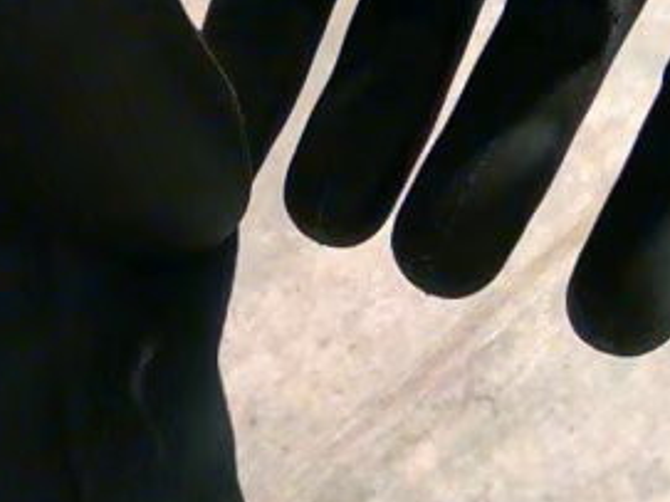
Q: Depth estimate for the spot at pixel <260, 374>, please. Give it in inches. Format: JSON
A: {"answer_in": 29.9}
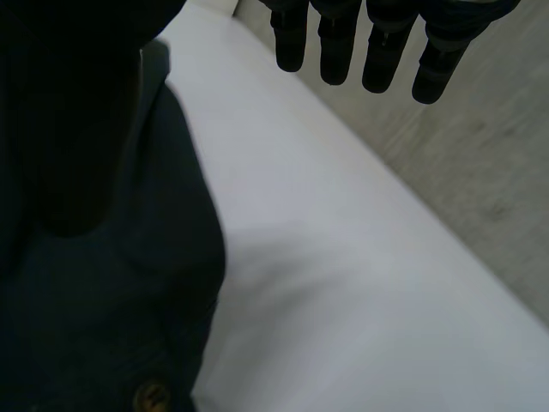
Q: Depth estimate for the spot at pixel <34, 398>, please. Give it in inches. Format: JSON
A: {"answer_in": 5.5}
